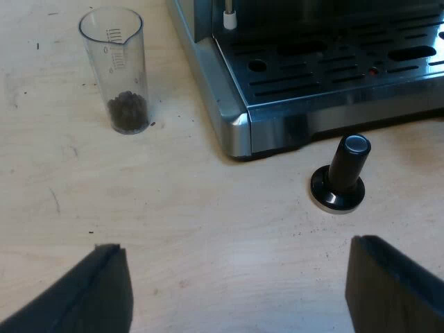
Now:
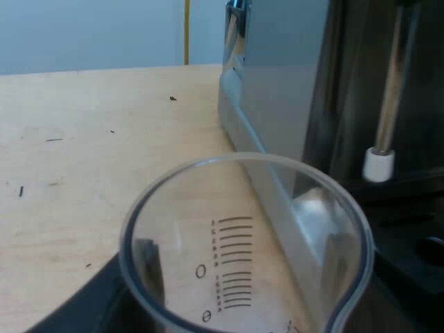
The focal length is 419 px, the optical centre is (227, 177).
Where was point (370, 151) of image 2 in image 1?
[224, 12]
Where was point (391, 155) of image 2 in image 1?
[234, 13]
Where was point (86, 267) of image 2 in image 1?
[83, 86]
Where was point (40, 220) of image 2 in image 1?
[53, 62]
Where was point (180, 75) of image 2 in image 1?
out of view
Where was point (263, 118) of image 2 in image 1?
out of view
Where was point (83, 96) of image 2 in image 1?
out of view
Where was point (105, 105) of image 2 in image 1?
out of view
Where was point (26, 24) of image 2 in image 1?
out of view
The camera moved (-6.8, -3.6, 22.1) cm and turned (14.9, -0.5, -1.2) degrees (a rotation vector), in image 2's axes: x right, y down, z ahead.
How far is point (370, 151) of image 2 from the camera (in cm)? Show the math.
Match in image 1: (224, 12)
Lens distortion: small
With the camera's turn undone = (224, 12) rotated by (-14.9, 0.5, 1.2) degrees = (230, 129)
Parallax in x = 230 − 370 = -140 px
Pixels from centre = 230 − 227 = 3 px
Depth = (focal length × move right − pixels from centre × move ahead) ÷ parallax = (419 × (-6.8) − 3 × 22.1) ÷ (-140) = (-2849.2 − 66.3) ÷ (-140) = -2915.5 ÷ (-140) = 20.8 cm
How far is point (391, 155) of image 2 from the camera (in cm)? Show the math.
Match in image 1: (234, 13)
Lens distortion: small
With the camera's turn undone = (234, 13) rotated by (-14.9, 0.5, 1.2) degrees = (239, 130)
Parallax in x = 239 − 391 = -152 px
Pixels from centre = 239 − 227 = 12 px
Depth = (focal length × move right − pixels from centre × move ahead) ÷ parallax = (419 × (-6.8) − 12 × 22.1) ÷ (-152) = (-2849.2 − 265.2) ÷ (-152) = -3114.4 ÷ (-152) = 20.5 cm
